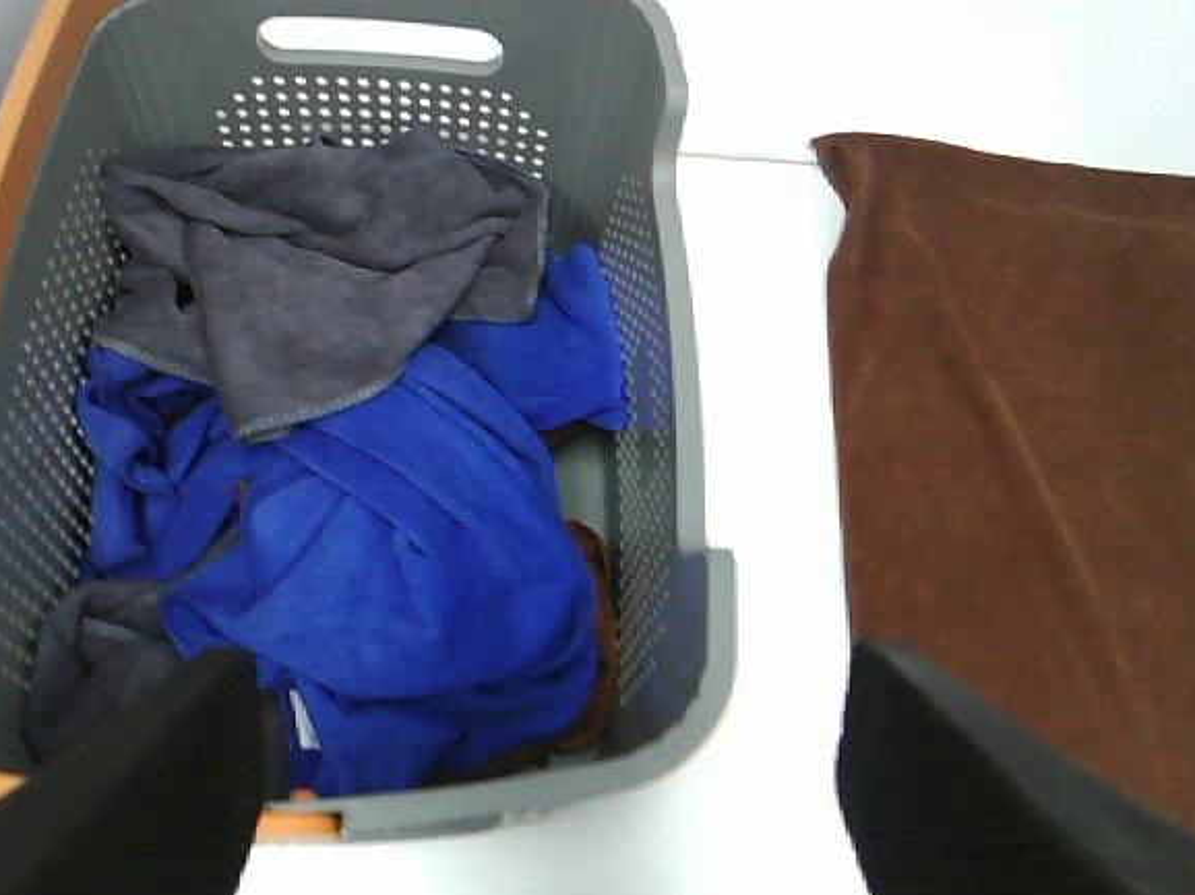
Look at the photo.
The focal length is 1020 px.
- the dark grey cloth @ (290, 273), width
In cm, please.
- Best guess: 20.5 cm.
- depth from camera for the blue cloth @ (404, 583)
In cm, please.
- Around 44.0 cm.
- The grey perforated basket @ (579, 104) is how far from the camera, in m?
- The camera is 0.518 m from the grey perforated basket @ (579, 104).
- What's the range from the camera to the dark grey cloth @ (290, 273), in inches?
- The camera is 19.6 in from the dark grey cloth @ (290, 273).
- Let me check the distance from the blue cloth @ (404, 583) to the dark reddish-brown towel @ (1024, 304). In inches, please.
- roughly 17.5 in
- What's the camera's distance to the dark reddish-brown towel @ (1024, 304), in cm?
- It's 65.0 cm away.
